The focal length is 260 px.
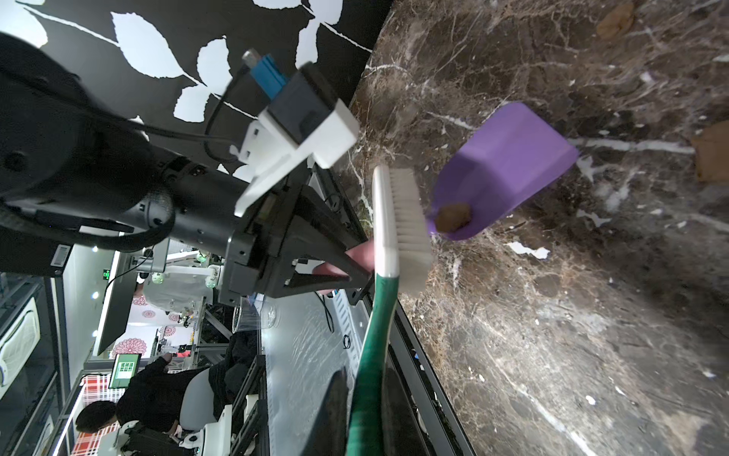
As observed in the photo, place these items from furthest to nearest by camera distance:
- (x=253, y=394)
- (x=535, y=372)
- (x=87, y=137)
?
(x=253, y=394), (x=535, y=372), (x=87, y=137)

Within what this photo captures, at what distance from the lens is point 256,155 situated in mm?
163

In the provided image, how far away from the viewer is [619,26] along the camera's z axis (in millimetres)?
177

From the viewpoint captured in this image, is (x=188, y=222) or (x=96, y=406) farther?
(x=96, y=406)

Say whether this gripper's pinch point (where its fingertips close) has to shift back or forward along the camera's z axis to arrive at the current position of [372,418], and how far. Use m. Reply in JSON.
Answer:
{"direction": "back", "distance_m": 0.021}

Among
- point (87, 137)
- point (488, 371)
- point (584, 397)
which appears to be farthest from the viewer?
point (488, 371)

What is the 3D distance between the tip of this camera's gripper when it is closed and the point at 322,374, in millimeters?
372

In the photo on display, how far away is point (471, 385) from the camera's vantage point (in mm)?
219

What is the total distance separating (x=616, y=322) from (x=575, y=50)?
0.189 m

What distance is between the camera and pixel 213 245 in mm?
179

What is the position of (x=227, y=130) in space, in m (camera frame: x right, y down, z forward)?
(-0.293, -0.212, 0.559)

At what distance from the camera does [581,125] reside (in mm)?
186

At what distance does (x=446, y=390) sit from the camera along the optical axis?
238 millimetres

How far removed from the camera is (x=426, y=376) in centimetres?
26.5

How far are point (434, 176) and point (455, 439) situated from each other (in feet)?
0.803

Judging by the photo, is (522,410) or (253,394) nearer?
(522,410)

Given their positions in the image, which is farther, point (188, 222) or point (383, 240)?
point (188, 222)

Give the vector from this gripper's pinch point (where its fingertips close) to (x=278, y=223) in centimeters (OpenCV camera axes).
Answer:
(-5.4, -5.7, 7.2)

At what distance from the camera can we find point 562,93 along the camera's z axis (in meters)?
0.201

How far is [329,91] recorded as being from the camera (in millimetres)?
145

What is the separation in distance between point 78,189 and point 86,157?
0.046ft

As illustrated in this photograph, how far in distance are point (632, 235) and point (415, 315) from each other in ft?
0.613

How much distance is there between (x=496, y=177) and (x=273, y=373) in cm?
65.6

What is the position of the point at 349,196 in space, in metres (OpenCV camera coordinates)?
(-0.020, -0.065, 0.472)

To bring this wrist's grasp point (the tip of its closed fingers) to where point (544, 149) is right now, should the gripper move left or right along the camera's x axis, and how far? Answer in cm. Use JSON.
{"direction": "right", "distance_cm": 10.8}

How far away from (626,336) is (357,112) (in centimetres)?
48.6

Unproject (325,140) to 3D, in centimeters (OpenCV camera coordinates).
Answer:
(-2.1, -5.1, 14.8)
